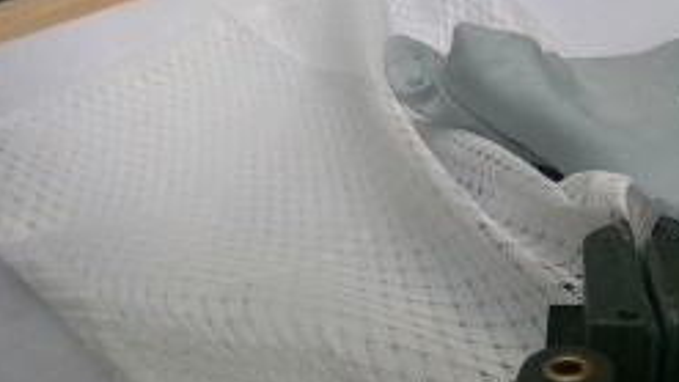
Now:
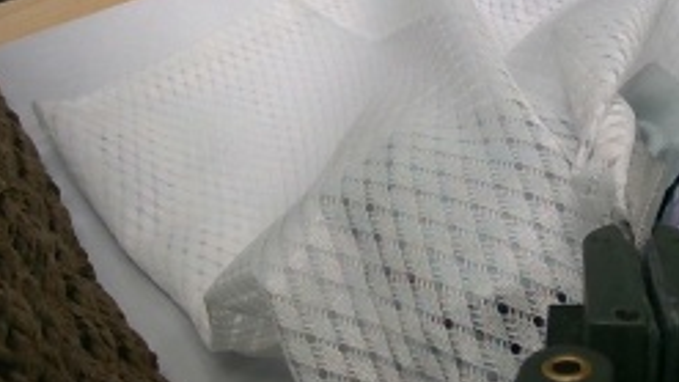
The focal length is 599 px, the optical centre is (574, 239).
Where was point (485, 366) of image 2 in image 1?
out of view
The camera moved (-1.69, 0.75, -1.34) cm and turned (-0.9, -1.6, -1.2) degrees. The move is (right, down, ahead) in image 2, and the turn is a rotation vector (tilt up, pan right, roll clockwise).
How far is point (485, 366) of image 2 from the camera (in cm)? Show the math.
Same point in image 1: out of view, so can't triangulate
Estimated depth ≈ 13.7 cm
